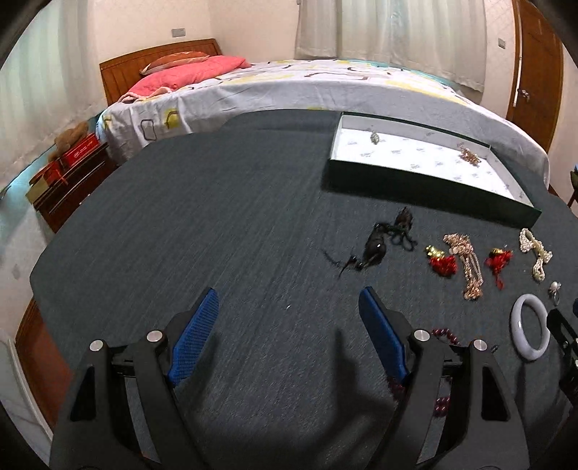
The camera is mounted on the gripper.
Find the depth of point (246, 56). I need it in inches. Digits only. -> 63.0
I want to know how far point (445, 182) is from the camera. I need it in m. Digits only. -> 0.193
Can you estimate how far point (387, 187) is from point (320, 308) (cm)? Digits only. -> 15.3
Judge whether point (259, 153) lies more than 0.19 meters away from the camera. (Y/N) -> Y
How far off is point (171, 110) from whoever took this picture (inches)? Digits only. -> 26.2
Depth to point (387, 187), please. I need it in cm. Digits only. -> 22.4
